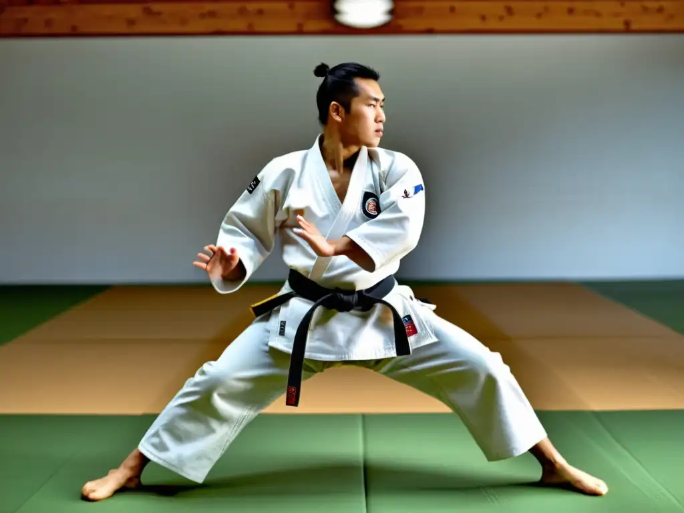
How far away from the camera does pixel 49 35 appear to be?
5.85 m

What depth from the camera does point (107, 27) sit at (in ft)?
19.1

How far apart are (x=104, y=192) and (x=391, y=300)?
4574mm

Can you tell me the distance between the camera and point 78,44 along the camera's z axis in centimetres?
586

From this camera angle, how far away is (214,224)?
6055 millimetres

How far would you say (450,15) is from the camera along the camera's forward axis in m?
5.80

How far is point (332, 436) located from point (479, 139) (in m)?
3.96

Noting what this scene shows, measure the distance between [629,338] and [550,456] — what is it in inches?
85.7

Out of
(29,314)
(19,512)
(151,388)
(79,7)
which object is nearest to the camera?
(19,512)

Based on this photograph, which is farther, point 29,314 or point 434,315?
point 29,314

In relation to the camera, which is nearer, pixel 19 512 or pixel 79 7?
pixel 19 512

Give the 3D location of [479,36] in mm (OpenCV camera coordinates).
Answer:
(1126, -1806, 5852)

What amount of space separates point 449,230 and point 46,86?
3566mm

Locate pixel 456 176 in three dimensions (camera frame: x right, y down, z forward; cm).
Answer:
(96, -67, 600)

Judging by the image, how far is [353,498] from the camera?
6.73ft

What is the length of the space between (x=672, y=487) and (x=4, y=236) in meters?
5.63

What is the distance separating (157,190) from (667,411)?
14.6ft

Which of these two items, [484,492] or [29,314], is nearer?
[484,492]

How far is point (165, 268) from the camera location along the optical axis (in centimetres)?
609

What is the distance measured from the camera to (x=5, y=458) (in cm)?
236

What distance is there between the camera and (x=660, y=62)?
5883 millimetres

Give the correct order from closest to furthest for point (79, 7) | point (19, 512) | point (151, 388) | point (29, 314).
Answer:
point (19, 512) → point (151, 388) → point (29, 314) → point (79, 7)

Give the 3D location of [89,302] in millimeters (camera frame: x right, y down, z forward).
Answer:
(-1859, 341, 5242)
